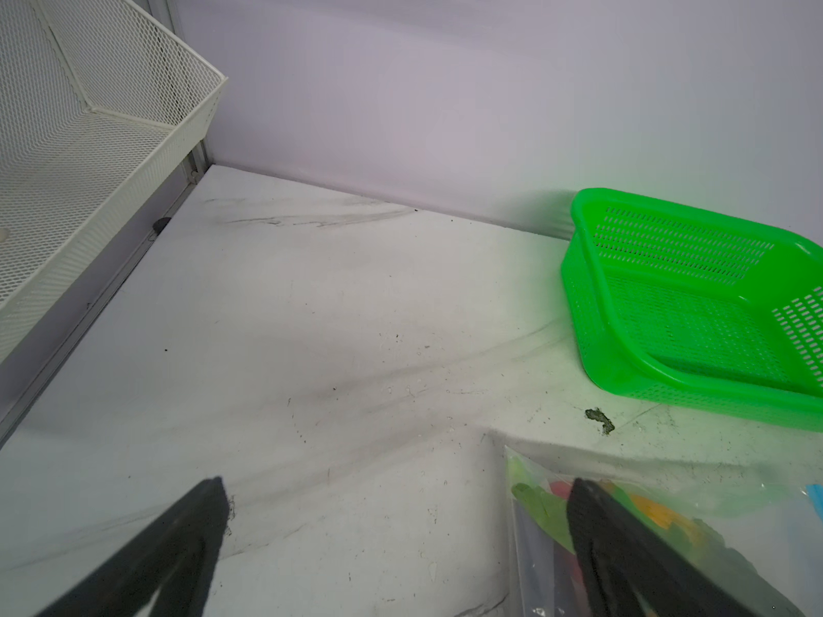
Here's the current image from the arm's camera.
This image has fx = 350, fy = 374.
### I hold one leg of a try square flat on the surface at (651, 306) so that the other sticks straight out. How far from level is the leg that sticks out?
Around 87°.

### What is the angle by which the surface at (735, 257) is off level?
Around 81°.

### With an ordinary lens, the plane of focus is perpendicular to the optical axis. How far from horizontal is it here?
Around 38°.

